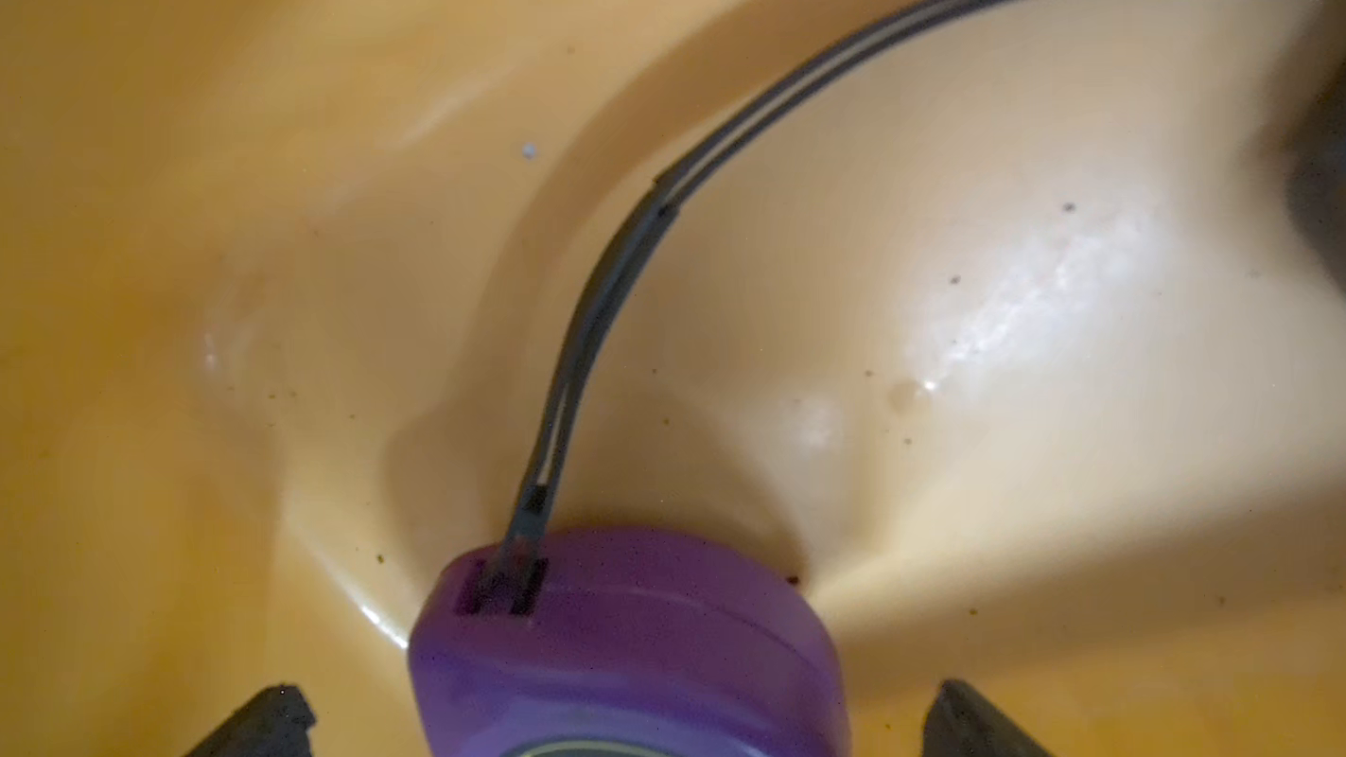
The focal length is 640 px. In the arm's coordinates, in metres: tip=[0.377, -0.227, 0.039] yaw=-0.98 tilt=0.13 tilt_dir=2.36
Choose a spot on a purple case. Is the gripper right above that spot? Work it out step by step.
Purple case: at (638, 718)
Spot straight below the gripper: (617, 714)
Offset right in the image ≈ 0.003 m
Offset up in the image ≈ 0.006 m
Image right, in the arm's axes = (cos(yaw), sin(yaw)) = (cos(-0.98), sin(-0.98)) = (0.557, -0.830)
Image up, in the arm's axes = (-sin(yaw), cos(yaw)) = (0.830, 0.557)
Move = offset right × image right + offset up × image up = 0.003 × (0.557, -0.830) + 0.006 × (0.830, 0.557) = (0.007, 0.001) m
New position = tip + move = (0.377, -0.227) + (0.007, 0.001) = (0.384, -0.226) m
Length of the move = √(0.007² + 0.001²) = 0.007 m
Lined up (within 0.02 m)? 0.007 < 0.02, so yes
